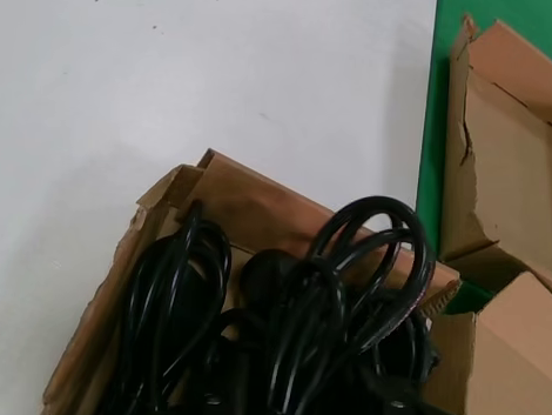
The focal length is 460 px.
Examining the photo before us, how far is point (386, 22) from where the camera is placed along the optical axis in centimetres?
44.5

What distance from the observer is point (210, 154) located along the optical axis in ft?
0.750

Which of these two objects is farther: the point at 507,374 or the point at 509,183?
the point at 509,183

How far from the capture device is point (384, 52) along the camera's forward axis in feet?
1.397

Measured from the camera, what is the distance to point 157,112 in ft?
0.958

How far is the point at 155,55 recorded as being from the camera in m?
0.307

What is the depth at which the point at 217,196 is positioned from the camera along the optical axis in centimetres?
24.8

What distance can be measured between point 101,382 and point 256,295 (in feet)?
0.281

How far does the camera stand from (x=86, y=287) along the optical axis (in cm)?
23.5

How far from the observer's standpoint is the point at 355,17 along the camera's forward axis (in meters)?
0.426

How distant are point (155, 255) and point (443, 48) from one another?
387mm

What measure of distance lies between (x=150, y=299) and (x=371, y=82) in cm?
27.9

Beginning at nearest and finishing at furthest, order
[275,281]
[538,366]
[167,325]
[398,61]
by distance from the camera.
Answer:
[167,325], [275,281], [538,366], [398,61]

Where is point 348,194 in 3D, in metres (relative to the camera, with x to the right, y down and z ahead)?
(0.053, -0.010, 0.341)

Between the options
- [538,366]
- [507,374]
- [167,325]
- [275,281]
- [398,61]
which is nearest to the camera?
[167,325]

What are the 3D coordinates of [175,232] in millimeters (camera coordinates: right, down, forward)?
(-57, 14, 261)

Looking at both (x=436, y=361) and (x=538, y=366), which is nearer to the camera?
(x=436, y=361)

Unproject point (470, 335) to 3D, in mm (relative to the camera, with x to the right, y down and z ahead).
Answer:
(119, 79, 282)

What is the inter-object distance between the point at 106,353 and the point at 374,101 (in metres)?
0.287

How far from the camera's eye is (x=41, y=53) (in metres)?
0.270

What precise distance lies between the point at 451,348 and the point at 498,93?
0.313 m

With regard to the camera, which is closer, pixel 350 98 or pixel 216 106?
pixel 216 106

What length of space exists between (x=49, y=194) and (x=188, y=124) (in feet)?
0.318
